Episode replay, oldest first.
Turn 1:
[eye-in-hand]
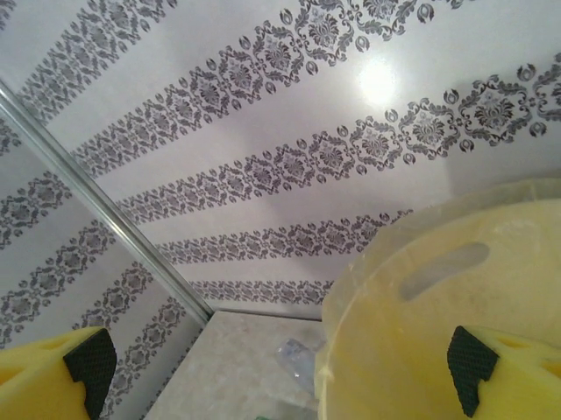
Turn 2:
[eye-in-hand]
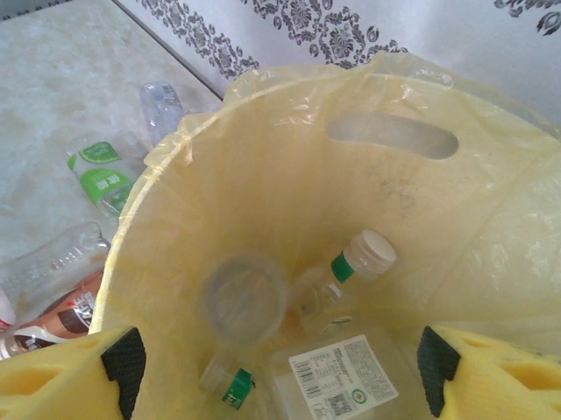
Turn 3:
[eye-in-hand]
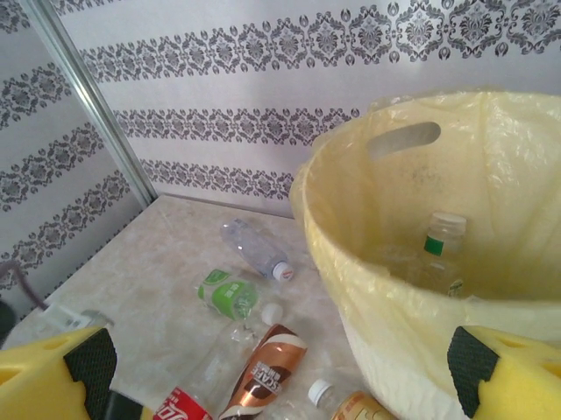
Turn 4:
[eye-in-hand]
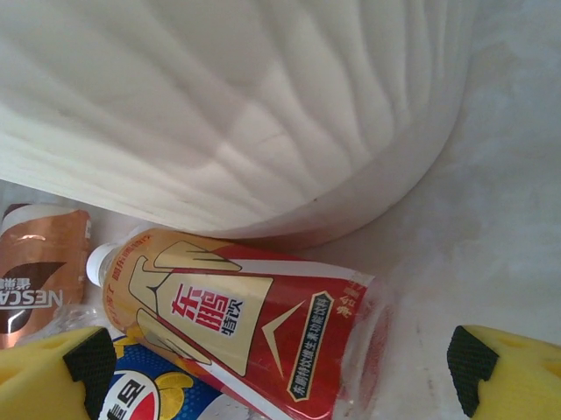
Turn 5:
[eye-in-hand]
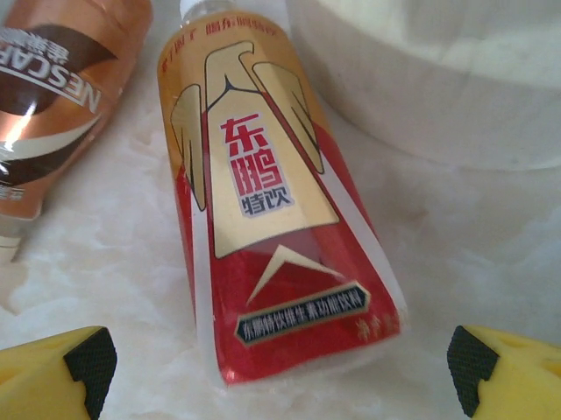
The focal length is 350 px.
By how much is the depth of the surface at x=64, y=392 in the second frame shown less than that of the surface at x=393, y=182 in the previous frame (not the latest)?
97 mm
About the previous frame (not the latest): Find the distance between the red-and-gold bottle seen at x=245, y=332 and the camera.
134 mm
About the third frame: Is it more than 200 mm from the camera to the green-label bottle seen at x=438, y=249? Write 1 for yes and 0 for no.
1
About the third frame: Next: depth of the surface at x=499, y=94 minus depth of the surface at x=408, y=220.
-106 mm
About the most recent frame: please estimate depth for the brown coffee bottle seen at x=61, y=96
157 mm
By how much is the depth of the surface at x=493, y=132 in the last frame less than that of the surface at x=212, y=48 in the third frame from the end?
425 mm
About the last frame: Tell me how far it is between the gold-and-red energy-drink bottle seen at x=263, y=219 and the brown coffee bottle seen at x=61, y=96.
123 mm
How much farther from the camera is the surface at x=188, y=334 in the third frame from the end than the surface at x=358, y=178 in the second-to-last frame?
425 mm
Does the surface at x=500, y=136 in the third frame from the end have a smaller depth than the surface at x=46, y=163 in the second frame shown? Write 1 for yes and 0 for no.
1
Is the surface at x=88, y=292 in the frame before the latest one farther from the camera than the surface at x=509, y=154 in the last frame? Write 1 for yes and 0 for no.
1
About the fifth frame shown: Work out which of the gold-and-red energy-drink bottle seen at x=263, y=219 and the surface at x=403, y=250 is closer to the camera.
The gold-and-red energy-drink bottle seen at x=263, y=219
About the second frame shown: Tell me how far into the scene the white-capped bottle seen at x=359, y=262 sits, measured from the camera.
310 mm
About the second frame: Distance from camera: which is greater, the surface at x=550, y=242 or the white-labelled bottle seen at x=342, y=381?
The white-labelled bottle seen at x=342, y=381
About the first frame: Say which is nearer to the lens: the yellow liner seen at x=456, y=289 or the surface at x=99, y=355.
The surface at x=99, y=355
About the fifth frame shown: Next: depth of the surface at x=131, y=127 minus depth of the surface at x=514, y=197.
38 mm
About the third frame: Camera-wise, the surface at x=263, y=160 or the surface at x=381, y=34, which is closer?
The surface at x=381, y=34
